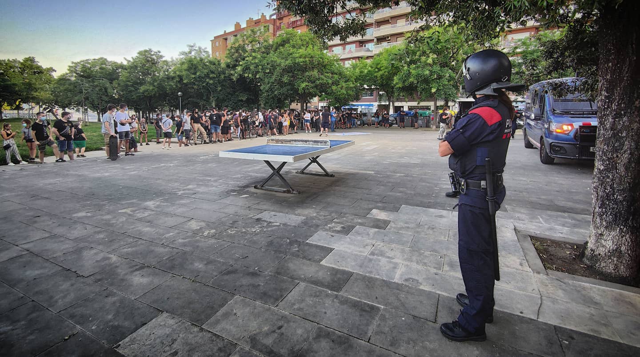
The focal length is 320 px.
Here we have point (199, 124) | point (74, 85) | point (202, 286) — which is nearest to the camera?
point (202, 286)

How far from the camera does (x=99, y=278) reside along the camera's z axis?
2.94 metres

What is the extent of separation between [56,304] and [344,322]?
7.45ft

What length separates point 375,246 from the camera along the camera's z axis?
11.8ft

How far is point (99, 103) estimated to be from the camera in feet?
133

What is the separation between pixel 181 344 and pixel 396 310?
1530 mm

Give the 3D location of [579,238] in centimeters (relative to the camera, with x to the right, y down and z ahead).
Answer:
(310, 71, 384)

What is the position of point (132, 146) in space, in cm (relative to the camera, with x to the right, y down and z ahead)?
(-735, -124, 1259)

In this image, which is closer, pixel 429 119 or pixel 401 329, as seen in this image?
pixel 401 329

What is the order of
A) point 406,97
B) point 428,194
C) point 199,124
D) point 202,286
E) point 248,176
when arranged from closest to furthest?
point 202,286
point 428,194
point 248,176
point 199,124
point 406,97

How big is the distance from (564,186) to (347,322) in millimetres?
6405

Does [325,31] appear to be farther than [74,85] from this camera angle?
No

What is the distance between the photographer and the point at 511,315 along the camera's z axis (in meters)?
2.37

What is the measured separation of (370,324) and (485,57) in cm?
204

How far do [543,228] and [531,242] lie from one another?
0.69m

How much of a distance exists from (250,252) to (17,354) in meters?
1.88

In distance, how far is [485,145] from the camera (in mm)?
2135

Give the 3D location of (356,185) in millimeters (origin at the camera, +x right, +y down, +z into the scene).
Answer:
(762, 143, 6684)

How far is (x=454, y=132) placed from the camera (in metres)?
2.15

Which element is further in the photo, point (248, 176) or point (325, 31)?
point (248, 176)

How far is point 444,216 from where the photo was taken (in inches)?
182

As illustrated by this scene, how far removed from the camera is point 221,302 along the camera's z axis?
2561 mm

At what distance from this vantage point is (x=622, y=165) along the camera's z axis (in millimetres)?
2943
